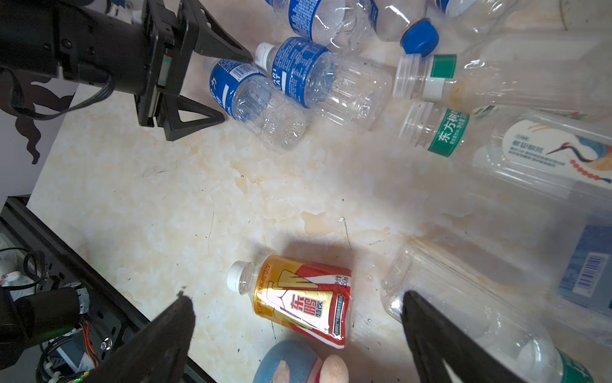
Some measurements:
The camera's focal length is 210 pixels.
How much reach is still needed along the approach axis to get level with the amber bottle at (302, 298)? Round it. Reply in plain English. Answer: Roughly 7 cm.
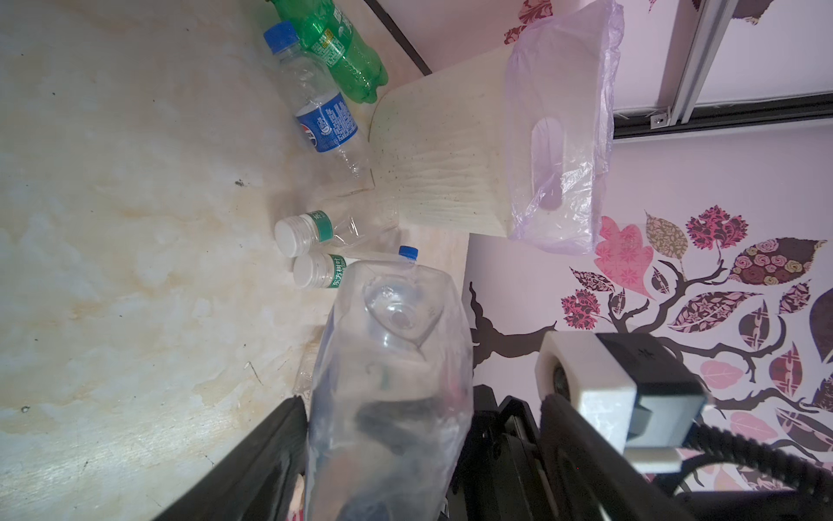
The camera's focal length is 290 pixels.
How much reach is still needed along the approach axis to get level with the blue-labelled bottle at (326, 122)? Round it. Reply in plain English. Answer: Roughly 28 cm.
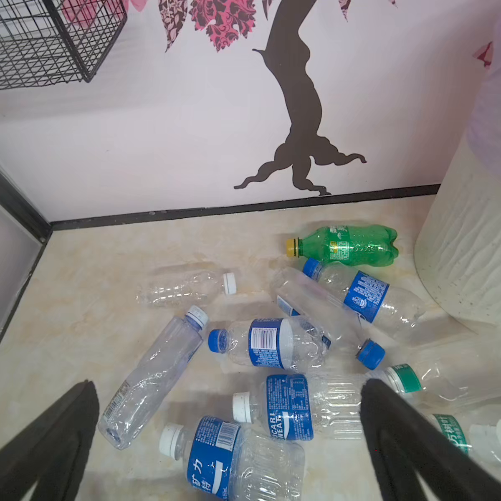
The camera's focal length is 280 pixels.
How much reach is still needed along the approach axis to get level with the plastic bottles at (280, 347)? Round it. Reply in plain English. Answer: Roughly 19 cm.
